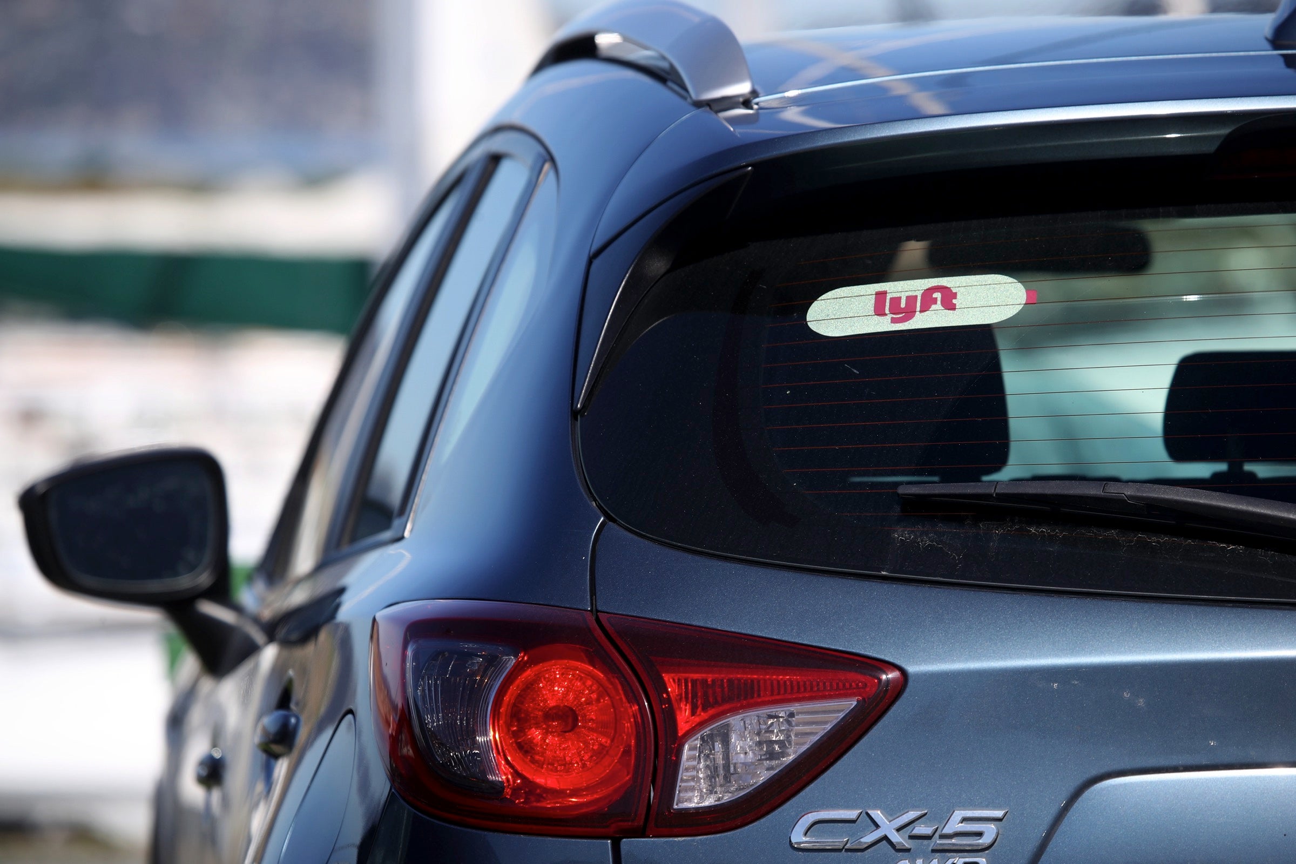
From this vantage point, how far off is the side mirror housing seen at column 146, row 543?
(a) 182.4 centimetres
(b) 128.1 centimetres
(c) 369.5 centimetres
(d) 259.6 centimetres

(d) 259.6 centimetres

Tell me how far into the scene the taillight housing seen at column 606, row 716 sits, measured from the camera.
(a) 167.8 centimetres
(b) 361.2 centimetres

(a) 167.8 centimetres

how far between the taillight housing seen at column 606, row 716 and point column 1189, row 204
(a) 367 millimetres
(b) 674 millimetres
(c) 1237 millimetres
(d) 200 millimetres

(b) 674 millimetres

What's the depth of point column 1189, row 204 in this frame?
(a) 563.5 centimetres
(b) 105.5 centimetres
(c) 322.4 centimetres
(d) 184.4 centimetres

(d) 184.4 centimetres

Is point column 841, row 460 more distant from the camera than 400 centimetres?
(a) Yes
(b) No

(b) No

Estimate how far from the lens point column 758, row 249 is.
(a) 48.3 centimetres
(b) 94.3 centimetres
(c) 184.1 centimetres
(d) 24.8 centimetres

(c) 184.1 centimetres

